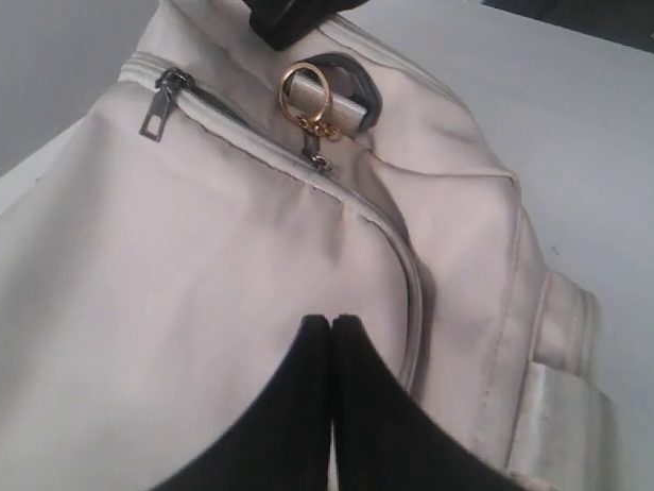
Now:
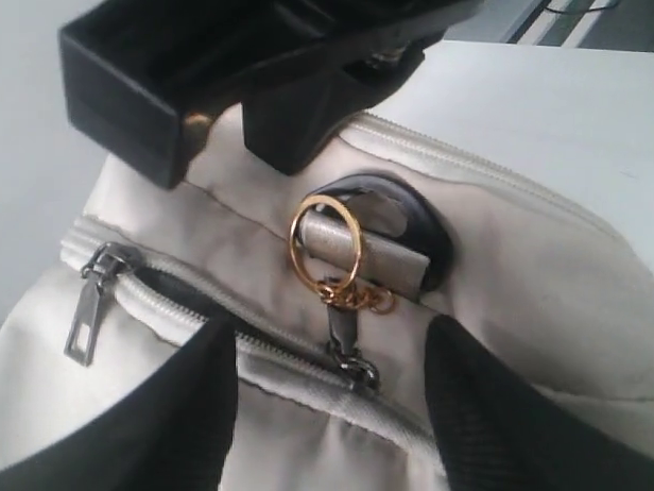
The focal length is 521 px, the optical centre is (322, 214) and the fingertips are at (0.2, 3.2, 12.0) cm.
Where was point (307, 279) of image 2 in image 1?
[289, 116]
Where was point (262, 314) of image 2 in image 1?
[264, 130]
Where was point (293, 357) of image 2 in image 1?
[286, 151]
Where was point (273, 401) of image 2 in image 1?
[274, 172]
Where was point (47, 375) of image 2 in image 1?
[124, 146]
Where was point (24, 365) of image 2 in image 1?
[105, 140]
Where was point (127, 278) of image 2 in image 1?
[186, 92]
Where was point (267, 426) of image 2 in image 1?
[270, 185]
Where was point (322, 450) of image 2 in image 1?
[299, 200]
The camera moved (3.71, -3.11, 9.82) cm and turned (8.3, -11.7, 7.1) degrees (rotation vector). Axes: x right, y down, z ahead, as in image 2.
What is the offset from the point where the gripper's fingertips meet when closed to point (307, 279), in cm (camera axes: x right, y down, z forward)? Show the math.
Same point in image 1: (289, 116)
Lens distortion: small
Corrected for the turn = (289, 116) rotated by (-8.3, 11.7, -7.1) degrees = (388, 190)
Disparity in y = 190 - 279 = -89 px
Pixels from centre = 190 - 214 = -24 px
Depth = (focal length * move down - pixels from centre * move ahead) / disparity = (521 * (-3.11) - (-24) * 9.82) / (-89) = (-1620.31 - (-235.68)) / (-89) = -1384.63 / (-89) = 15.6 cm
Right of the camera = (x - centre x) * depth / focal length = (307 - 322) * 15.6 / 521 = -0.4 cm
Down from the camera = (y - centre y) * depth / focal length = (279 - 214) * 15.6 / 521 = 1.9 cm
Offset = (right, down, depth) - fingertips = (-0.4, 1.9, 15.6) - (0.2, 3.2, 12.0) = (-0.6, -1.3, 3.6) cm
If I closed now, would that point be between the fingertips? no
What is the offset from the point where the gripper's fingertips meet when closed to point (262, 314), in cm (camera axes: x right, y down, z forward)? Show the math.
Same point in image 1: (264, 130)
Lens distortion: small
Corrected for the turn = (264, 130) rotated by (-8.3, 11.7, -7.1) degrees = (366, 208)
Disparity in y = 208 - 314 = -106 px
Pixels from centre = 208 - 214 = -6 px
Depth = (focal length * move down - pixels from centre * move ahead) / disparity = (521 * (-3.11) - (-6) * 9.82) / (-106) = (-1620.31 - (-58.92)) / (-106) = -1561.39 / (-106) = 14.7 cm
Right of the camera = (x - centre x) * depth / focal length = (262 - 322) * 14.7 / 521 = -1.7 cm
Down from the camera = (y - centre y) * depth / focal length = (314 - 214) * 14.7 / 521 = 2.8 cm
Offset = (right, down, depth) - fingertips = (-1.7, 2.8, 14.7) - (0.2, 3.2, 12.0) = (-1.9, -0.4, 2.7) cm
If I closed now, would that point be between the fingertips? no
